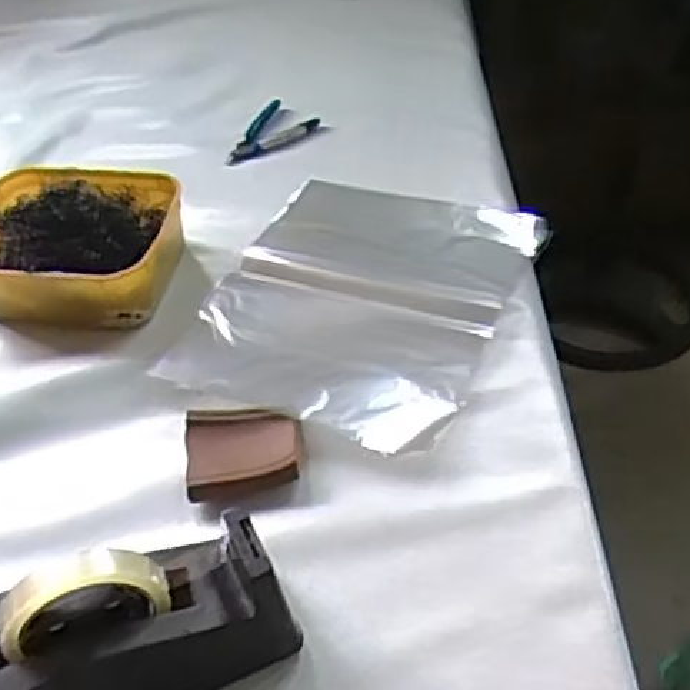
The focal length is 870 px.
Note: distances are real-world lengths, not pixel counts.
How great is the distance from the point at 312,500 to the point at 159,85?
0.714 metres

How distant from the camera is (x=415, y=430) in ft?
2.206

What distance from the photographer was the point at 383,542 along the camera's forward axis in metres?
0.634

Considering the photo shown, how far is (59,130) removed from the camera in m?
1.065

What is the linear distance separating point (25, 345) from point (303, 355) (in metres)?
0.268

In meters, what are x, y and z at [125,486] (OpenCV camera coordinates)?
(-0.173, 0.112, 0.677)

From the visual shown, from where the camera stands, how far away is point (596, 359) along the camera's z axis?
194.9 centimetres

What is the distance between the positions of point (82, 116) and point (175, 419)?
0.541m

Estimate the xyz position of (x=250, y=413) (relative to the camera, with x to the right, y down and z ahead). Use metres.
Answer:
(-0.077, 0.056, 0.704)

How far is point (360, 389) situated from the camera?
0.717 meters

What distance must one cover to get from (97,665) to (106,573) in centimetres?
5.1

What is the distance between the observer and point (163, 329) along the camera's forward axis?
2.587ft

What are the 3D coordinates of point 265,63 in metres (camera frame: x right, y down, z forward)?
(-0.107, -0.374, 1.178)

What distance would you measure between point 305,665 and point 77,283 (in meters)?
0.390

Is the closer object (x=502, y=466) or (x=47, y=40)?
(x=502, y=466)

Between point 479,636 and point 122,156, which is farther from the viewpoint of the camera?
point 122,156

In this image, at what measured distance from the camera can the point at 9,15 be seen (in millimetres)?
1331

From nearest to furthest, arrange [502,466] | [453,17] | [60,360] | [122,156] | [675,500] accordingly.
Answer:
[502,466]
[60,360]
[122,156]
[453,17]
[675,500]

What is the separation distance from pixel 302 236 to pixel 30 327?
0.278 meters

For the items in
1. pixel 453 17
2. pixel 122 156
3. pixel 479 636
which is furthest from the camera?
pixel 453 17

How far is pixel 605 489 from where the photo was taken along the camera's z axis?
1.755m

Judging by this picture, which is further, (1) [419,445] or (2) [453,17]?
(2) [453,17]

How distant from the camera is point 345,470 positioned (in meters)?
0.668
